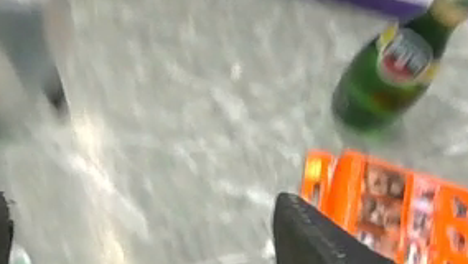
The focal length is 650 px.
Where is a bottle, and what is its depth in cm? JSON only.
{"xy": [389, 75], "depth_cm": 53.6}
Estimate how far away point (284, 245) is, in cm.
12.9
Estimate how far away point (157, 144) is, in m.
0.597
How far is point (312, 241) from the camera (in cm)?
10.9
